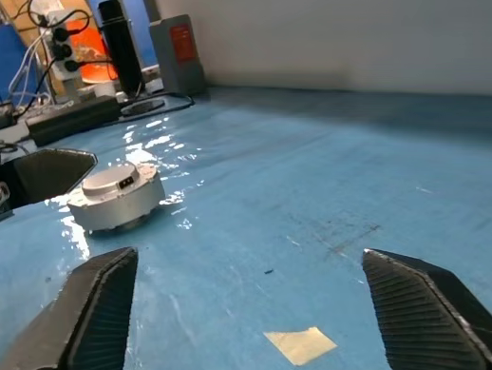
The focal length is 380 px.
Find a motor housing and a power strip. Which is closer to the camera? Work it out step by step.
Motor housing: at (117, 196), depth ≈ 32.4 cm
Power strip: at (62, 50), depth ≈ 87.5 cm
Comparison: 32.4 < 87.5
Answer: motor housing
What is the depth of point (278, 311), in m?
0.219
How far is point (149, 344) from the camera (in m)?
0.219
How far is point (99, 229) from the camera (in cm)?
37.2
